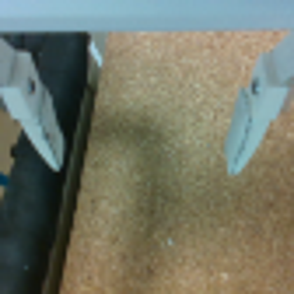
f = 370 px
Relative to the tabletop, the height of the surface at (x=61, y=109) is 15.9 cm.
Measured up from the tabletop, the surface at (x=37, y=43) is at 16.0 cm.
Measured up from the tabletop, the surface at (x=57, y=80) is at 16.1 cm.
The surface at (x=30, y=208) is 16.0 cm above the tabletop.
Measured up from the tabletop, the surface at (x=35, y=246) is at 15.7 cm.
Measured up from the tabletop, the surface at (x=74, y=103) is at 15.3 cm.
